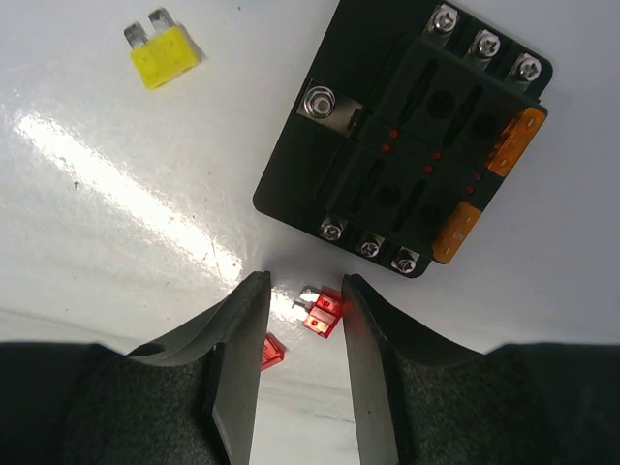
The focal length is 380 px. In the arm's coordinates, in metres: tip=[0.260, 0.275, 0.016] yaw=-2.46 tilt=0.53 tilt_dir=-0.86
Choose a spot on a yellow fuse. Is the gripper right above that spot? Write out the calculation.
Yellow fuse: pixel (160, 57)
Going straight down, the gripper lands at: (298, 278)
Gap right in the image ≈ -0.042 m
Gap up in the image ≈ 0.080 m
Image right, in the arm's axes = (cos(yaw), sin(yaw)) = (cos(-2.46), sin(-2.46)) = (-0.777, -0.630)
Image up, in the arm's axes = (-sin(yaw), cos(yaw)) = (0.630, -0.777)
Move = gap right × image right + gap up × image up = -0.042 × (-0.777, -0.630) + 0.080 × (0.630, -0.777) = (0.083, -0.036) m
New position = tip + move = (0.260, 0.275) + (0.083, -0.036) = (0.343, 0.239) m
Length of the move = √(0.083² + (-0.036)²) = 0.090 m
Lined up (within 0.02 m)? 0.090 ≥ 0.02, so no
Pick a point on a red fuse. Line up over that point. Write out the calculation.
Red fuse: pixel (325, 312)
Going straight down, the gripper lands at: (298, 278)
Gap right in the image ≈ 0.011 m
Gap up in the image ≈ -0.014 m
Image right, in the arm's axes = (cos(yaw), sin(yaw)) = (cos(-2.46), sin(-2.46)) = (-0.777, -0.630)
Image up, in the arm's axes = (-sin(yaw), cos(yaw)) = (0.630, -0.777)
Move = gap right × image right + gap up × image up = 0.011 × (-0.777, -0.630) + (-0.014) × (0.630, -0.777) = (-0.017, 0.004) m
New position = tip + move = (0.260, 0.275) + (-0.017, 0.004) = (0.243, 0.279) m
Length of the move = √((-0.017)² + 0.004²) = 0.017 m
Lined up before the move (within 0.02 m)? 0.017 < 0.02, so yes
